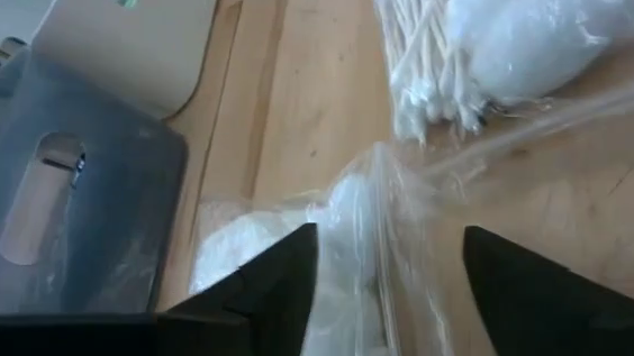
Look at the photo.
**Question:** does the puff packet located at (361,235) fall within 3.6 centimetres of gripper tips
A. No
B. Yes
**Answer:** B

